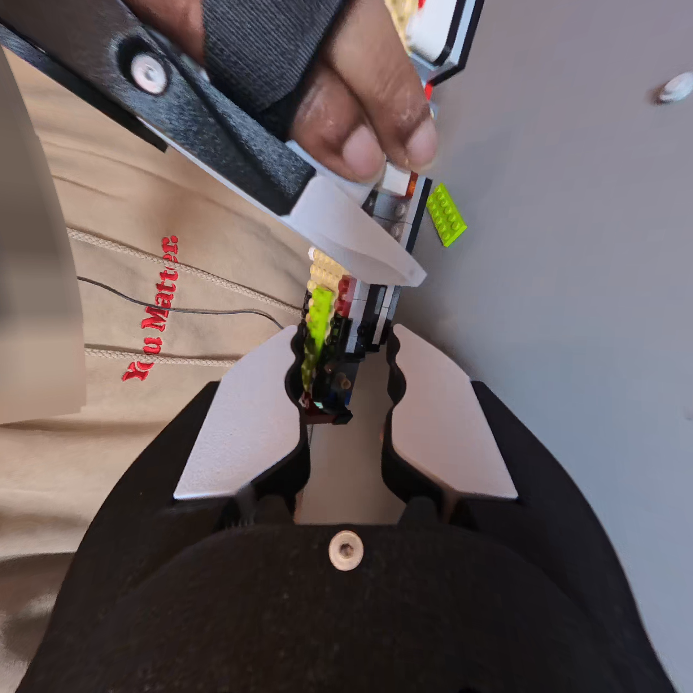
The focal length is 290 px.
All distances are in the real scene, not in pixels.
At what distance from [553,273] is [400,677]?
5.58 inches

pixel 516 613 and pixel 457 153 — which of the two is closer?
pixel 516 613

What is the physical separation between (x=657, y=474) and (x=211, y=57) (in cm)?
16.0

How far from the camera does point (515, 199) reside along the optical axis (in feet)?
0.490

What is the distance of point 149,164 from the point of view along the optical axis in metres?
0.237

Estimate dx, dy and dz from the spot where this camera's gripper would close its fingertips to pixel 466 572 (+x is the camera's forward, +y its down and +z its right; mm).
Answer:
(-97, 45, 20)

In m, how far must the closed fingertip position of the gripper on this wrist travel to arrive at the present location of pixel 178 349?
0.176

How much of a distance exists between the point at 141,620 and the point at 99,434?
0.252 m

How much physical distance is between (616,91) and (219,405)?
19.4 centimetres

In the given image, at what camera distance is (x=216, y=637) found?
0.040 meters

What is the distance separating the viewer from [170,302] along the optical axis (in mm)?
245

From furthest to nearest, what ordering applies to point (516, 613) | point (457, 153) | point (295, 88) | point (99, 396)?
point (99, 396) → point (457, 153) → point (295, 88) → point (516, 613)

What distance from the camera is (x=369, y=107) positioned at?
78 millimetres

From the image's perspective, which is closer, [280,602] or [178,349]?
[280,602]

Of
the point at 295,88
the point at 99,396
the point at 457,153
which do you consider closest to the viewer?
the point at 295,88

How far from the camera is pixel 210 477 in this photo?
0.065 m

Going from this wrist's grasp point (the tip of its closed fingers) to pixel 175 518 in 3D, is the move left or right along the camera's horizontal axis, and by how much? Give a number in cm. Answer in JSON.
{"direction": "left", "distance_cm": 3.4}

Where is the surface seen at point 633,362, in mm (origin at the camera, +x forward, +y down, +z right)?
(97, 5, 96)

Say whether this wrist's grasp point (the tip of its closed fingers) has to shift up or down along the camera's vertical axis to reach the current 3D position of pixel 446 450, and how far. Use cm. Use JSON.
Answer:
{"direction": "down", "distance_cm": 3.4}

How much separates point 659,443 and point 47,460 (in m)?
0.347

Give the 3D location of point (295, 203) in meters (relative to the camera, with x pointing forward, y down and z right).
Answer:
(0.077, -0.038, -0.013)

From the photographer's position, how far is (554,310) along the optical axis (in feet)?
0.401

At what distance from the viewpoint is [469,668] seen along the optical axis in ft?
0.125

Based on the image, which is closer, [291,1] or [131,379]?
[291,1]

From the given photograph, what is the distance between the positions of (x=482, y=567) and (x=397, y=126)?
0.339 ft

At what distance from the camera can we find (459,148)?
0.193 m

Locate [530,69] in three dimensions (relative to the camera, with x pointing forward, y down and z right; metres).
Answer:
(0.158, -0.150, 0.100)
